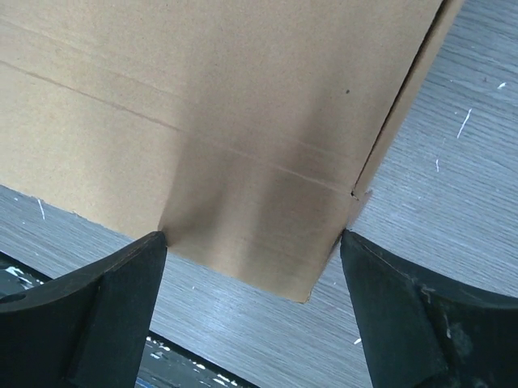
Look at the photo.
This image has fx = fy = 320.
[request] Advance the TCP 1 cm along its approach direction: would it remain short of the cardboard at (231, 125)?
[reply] yes
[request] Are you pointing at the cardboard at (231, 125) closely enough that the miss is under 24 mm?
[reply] no
